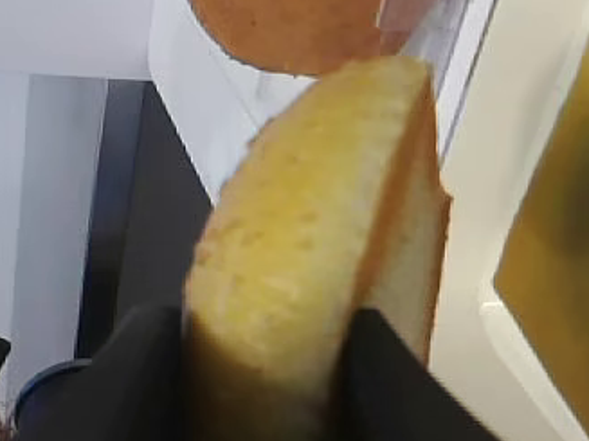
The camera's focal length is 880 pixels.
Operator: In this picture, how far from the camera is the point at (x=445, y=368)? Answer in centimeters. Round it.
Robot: approximately 29 cm
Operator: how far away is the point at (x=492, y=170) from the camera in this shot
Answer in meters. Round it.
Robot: approximately 0.28 m
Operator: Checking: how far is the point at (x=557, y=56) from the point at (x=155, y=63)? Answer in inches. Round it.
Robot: approximately 21 in
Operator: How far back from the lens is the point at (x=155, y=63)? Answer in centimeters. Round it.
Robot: approximately 76 cm
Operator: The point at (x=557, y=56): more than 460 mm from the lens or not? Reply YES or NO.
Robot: NO
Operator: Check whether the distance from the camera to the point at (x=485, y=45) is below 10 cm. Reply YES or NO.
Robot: NO
